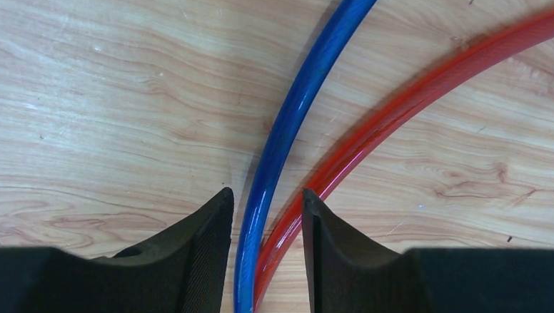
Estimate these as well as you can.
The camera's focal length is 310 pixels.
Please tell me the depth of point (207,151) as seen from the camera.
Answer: Around 150 millimetres.
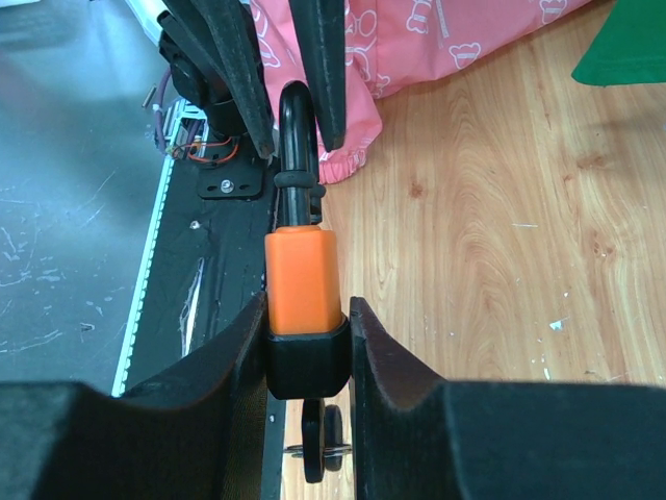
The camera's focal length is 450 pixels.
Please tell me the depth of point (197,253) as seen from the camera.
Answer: Around 441 millimetres.
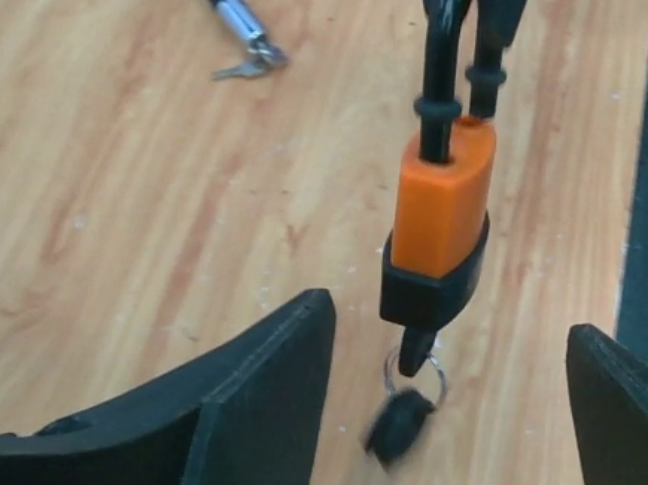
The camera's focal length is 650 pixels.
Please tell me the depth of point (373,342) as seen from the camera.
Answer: Around 376 millimetres.
